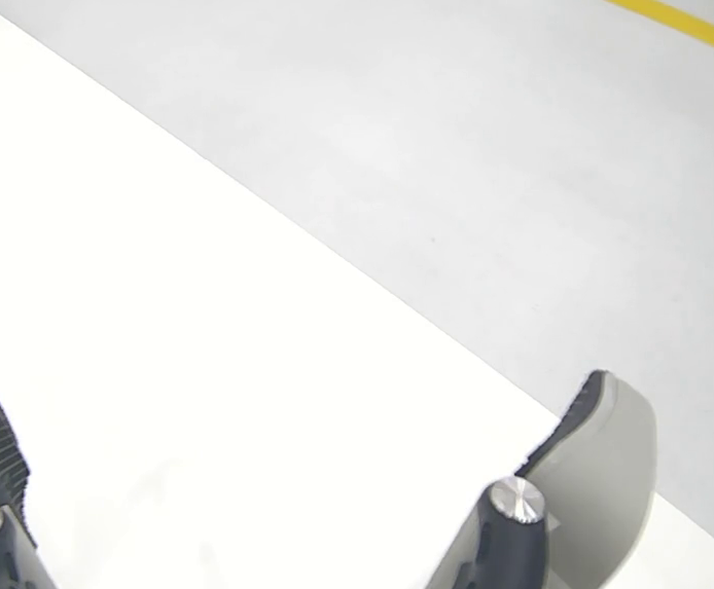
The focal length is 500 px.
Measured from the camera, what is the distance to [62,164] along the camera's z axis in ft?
1.311

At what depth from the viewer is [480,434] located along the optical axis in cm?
29.5

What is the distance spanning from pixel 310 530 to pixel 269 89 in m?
1.320

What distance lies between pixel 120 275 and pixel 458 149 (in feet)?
3.461

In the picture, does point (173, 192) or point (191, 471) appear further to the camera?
point (173, 192)

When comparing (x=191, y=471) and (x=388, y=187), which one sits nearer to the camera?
(x=191, y=471)

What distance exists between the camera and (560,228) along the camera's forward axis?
1143 millimetres

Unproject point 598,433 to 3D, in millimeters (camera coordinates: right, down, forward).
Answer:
(38, 22, 81)

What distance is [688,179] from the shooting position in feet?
4.004

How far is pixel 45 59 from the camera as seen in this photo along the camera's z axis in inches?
18.35

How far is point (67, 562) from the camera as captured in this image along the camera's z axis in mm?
251

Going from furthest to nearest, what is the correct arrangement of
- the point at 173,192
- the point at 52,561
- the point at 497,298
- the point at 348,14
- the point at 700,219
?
the point at 348,14 → the point at 700,219 → the point at 497,298 → the point at 173,192 → the point at 52,561

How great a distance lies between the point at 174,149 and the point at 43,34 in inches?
61.66

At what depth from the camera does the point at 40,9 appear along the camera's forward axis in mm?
1562

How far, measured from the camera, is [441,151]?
1.258 metres

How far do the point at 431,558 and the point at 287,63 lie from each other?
1.430 m

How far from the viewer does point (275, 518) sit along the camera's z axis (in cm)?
26.8

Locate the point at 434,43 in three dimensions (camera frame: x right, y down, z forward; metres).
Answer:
(0.207, -0.694, 1.468)

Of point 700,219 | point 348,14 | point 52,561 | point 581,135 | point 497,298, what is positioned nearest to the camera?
point 52,561

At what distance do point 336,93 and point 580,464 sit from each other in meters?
1.406

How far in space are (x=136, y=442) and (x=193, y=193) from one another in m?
0.198

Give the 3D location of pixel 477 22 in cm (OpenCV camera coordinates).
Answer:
(33.4, -77.1, 151.9)
